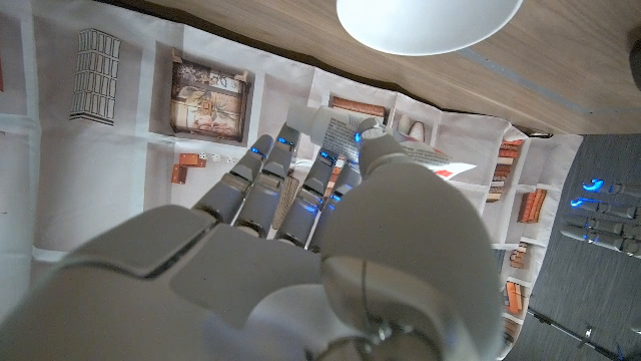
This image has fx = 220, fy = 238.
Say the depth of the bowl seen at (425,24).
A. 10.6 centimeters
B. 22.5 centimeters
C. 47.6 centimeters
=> B
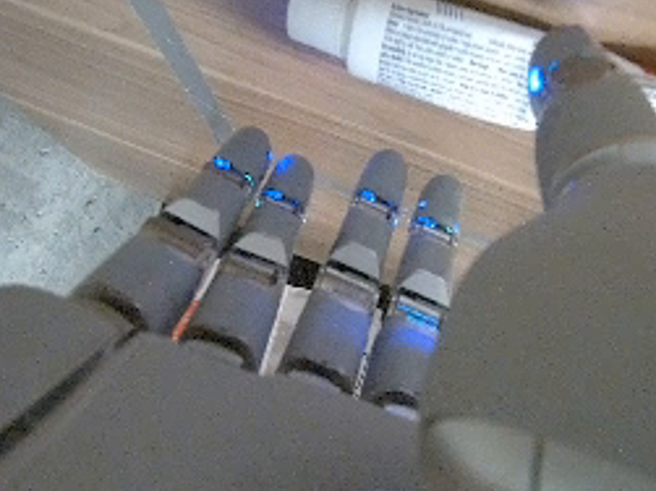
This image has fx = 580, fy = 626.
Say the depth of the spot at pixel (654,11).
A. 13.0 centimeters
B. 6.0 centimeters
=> A
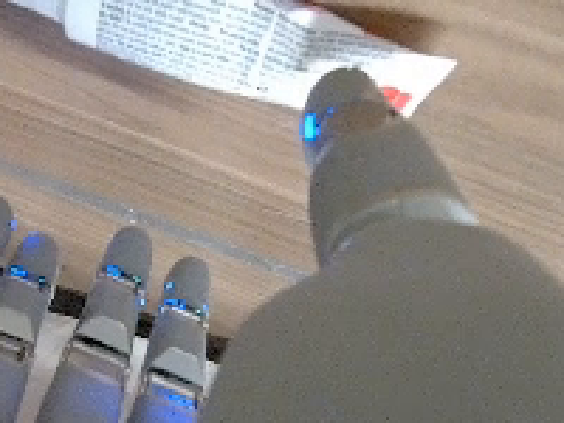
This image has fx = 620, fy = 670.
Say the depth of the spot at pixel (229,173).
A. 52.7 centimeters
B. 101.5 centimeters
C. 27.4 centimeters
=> C
